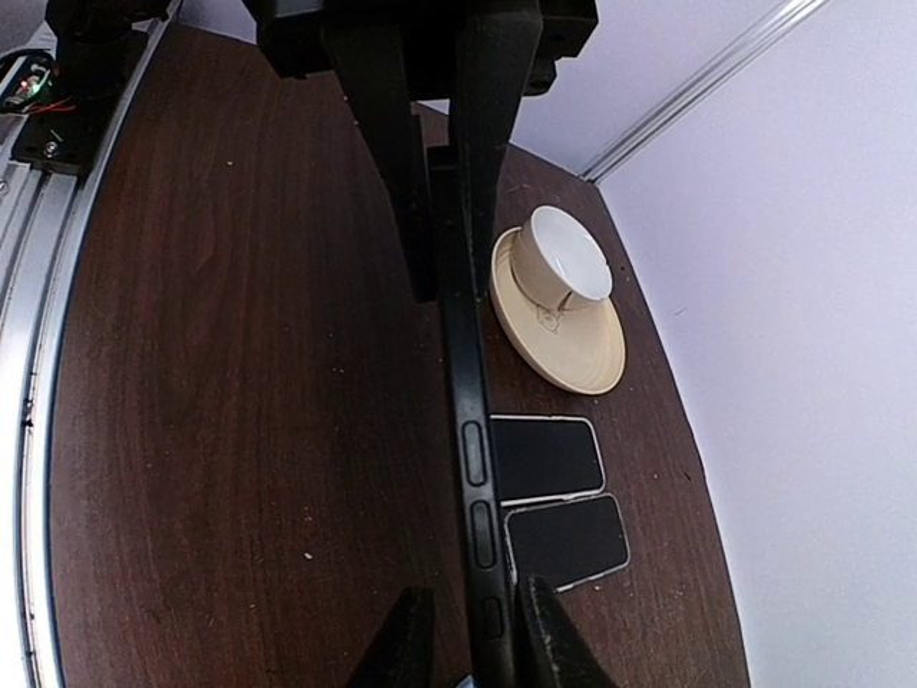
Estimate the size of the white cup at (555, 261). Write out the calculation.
Real size ≈ 10.4 cm
Endpoints: (527, 219), (586, 307)
Apparent size = √((586 − 527)² + (307 − 219)²) = 106 px
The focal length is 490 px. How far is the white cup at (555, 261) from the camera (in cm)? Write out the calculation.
Distance = focal length × real size / apparent size = 490 × 10.4 / 106 = 48.1 cm
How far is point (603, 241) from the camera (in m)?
0.709
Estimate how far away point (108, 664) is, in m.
0.164
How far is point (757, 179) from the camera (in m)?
0.603
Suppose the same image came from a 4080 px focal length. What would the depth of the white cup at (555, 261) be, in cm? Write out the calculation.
Distance = focal length × real size / apparent size = 4080 × 10.4 / 106 = 400.3 cm
